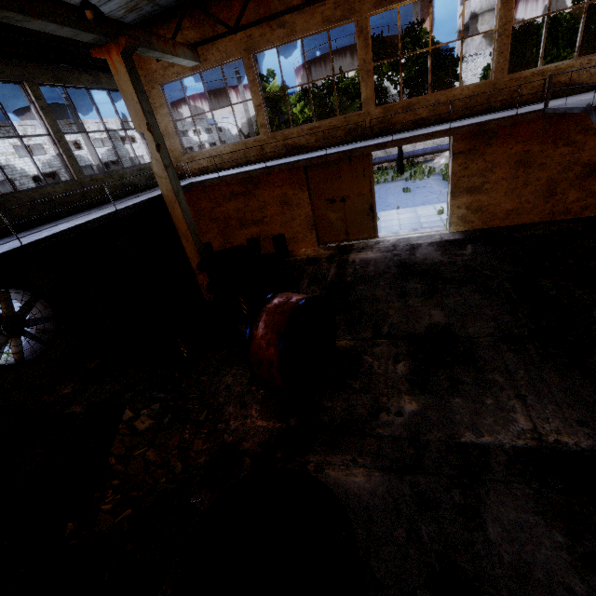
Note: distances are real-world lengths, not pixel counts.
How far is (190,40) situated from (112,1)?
2476 mm

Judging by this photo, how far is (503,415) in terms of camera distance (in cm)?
508

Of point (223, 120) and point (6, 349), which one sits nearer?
point (6, 349)

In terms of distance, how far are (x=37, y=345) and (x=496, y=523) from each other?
11.2 metres

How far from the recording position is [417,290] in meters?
9.05

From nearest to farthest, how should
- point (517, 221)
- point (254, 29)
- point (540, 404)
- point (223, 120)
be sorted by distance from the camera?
point (540, 404)
point (254, 29)
point (517, 221)
point (223, 120)

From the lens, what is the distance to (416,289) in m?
9.10

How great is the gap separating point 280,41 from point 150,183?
7.29 meters

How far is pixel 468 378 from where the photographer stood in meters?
5.88

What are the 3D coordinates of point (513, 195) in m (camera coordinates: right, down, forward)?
(8.08, -3.86, 11.17)

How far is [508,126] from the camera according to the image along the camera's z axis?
10172 mm

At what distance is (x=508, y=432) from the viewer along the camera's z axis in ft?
15.8

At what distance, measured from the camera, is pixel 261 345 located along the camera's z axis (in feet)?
18.2

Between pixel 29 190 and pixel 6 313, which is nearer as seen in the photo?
pixel 6 313

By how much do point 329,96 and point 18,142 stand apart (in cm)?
2866

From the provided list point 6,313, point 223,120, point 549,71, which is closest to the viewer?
point 6,313

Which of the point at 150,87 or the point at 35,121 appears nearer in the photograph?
the point at 150,87

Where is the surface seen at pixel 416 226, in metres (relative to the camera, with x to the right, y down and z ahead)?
(5.91, -3.55, 14.84)

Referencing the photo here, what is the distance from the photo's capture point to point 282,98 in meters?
24.9

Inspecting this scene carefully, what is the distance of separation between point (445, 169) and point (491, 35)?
23.5 m

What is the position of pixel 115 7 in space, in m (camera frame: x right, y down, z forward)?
(-5.98, -9.48, 9.74)

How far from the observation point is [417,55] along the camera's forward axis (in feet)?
70.9

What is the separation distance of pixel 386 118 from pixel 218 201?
25.8 feet
